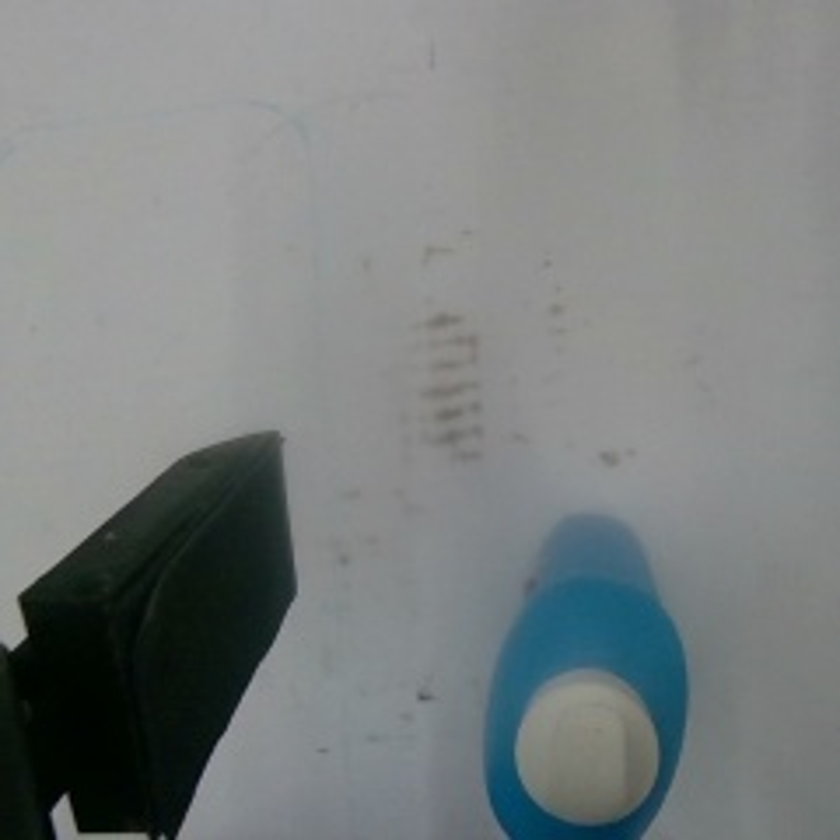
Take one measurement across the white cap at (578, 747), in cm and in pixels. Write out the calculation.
Actual size: about 3.2 cm
Endpoints: (516, 747), (656, 747)
Size in pixels = 656 - 516 = 140 px
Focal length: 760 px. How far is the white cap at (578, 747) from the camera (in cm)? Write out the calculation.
Distance from the camera = focal length * actual size / size in pixels = 760 * 3.2 / 140 = 17.4 cm
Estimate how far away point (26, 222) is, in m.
0.389
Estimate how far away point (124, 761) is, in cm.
6.5
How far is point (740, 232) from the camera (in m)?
0.354
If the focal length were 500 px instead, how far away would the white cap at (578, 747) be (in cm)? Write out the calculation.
Distance from the camera = focal length * actual size / size in pixels = 500 * 3.2 / 140 = 11.4 cm
